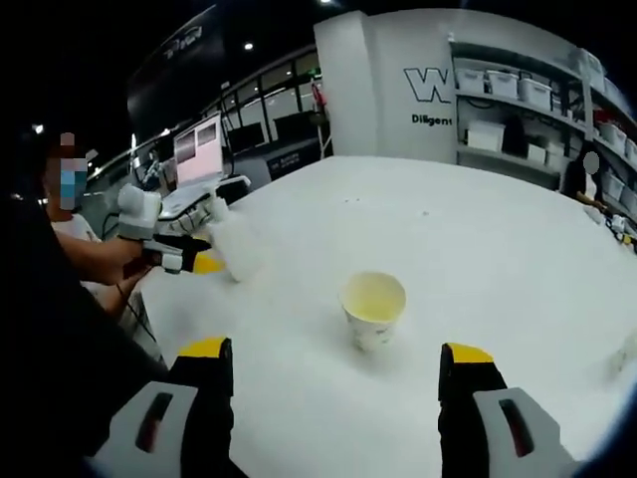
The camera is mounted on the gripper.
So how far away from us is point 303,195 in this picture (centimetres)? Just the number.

70.9

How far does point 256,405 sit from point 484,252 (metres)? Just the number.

0.470

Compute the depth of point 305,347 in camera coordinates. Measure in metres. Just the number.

0.258

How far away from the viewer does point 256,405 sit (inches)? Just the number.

7.5

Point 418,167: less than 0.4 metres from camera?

No

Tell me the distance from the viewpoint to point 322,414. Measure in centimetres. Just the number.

17.7

